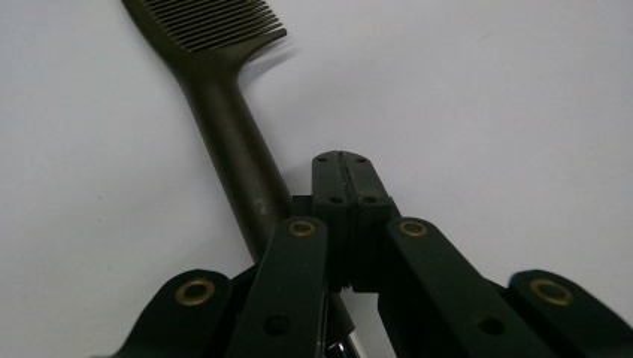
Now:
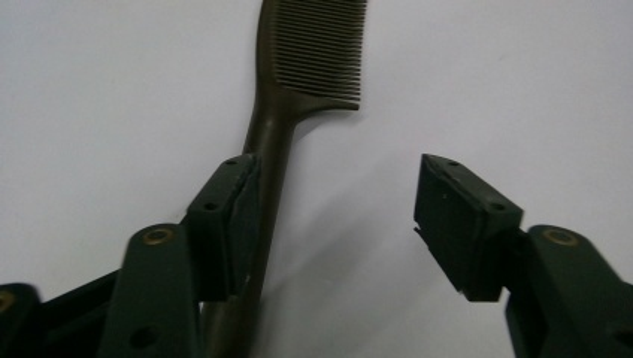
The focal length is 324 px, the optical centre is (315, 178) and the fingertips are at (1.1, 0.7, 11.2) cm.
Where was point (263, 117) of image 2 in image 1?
[201, 87]
